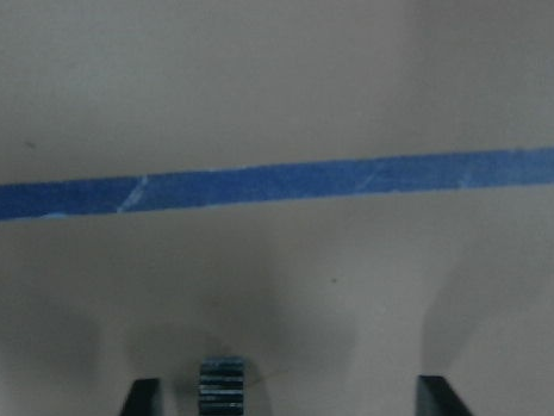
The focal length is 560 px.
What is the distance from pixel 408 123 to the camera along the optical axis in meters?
0.145

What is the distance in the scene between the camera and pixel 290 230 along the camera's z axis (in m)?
0.154

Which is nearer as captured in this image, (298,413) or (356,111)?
(356,111)

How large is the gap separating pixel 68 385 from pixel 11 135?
0.264 ft

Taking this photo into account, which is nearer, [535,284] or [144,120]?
[144,120]

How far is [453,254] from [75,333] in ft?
0.369

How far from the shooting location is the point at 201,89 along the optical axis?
138mm

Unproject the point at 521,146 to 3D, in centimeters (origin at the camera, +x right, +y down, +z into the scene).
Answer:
(6.4, -1.6, 14.9)

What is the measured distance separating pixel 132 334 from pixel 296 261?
0.177ft

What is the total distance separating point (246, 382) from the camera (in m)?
0.174

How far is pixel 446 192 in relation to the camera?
153 mm

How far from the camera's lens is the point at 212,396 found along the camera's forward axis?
163 mm

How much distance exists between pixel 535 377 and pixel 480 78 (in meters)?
0.098

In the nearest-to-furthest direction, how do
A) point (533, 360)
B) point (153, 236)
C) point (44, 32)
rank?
point (44, 32)
point (153, 236)
point (533, 360)

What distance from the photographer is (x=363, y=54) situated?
0.137m

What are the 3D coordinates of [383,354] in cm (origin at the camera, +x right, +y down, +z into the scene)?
(3.2, 4.5, 17.2)

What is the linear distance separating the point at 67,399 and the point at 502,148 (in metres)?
0.149

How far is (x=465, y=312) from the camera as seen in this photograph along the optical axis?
16.8 cm

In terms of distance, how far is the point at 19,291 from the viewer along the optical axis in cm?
15.8

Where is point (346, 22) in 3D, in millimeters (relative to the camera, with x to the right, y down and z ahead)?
(17, -45, 134)

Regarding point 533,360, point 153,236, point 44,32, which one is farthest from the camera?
point 533,360

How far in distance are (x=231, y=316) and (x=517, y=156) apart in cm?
9.0

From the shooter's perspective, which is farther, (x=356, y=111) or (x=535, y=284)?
(x=535, y=284)
